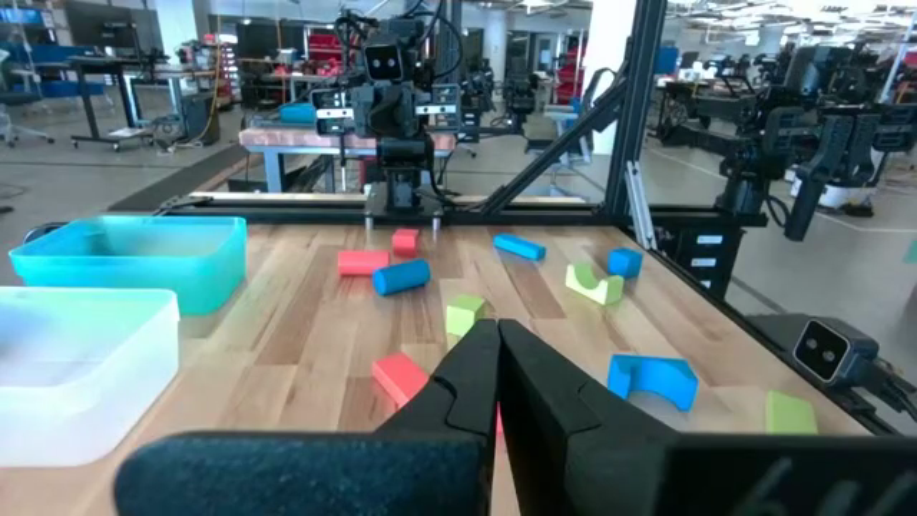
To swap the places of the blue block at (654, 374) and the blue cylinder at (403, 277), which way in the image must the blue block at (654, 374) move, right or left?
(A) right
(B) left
B
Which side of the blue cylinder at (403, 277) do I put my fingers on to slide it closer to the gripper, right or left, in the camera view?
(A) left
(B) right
A
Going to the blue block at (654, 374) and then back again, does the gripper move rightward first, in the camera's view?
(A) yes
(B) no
A
